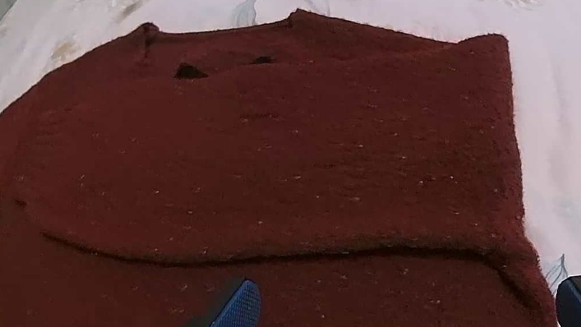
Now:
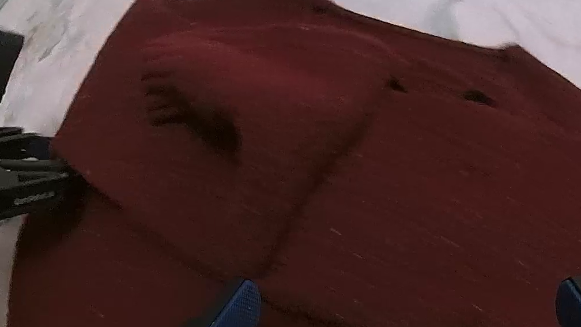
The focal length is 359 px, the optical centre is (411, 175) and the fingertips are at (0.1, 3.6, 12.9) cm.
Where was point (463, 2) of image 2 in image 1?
out of view
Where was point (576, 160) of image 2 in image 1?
[351, 79]
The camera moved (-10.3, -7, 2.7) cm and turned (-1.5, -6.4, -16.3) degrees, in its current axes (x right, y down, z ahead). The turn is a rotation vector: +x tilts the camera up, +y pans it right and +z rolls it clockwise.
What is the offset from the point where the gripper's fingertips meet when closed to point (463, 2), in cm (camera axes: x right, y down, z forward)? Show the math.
Same point in image 1: out of view, so can't triangulate
Depth by eye ≈ 29.5 cm
Right of the camera ≈ 4.7 cm
Down from the camera ≈ -15.7 cm
From the fingertips = (right, down, depth) − fingertips = (4.7, -15.7, 29.5) − (0.1, 3.6, 12.9) = (4.6, -19.3, 16.6) cm
Would the fingertips close on that exact spot? no
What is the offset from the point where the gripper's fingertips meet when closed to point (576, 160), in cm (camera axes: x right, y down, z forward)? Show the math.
Same point in image 1: (351, 79)
Lens distortion: too large to triangulate
Depth by eye ≈ 22.4 cm
Right of the camera ≈ 11.1 cm
Down from the camera ≈ -1.1 cm
From the fingertips = (right, down, depth) − fingertips = (11.1, -1.1, 22.4) − (0.1, 3.6, 12.9) = (11.0, -4.7, 9.5) cm
Would the fingertips close on that exact spot? no
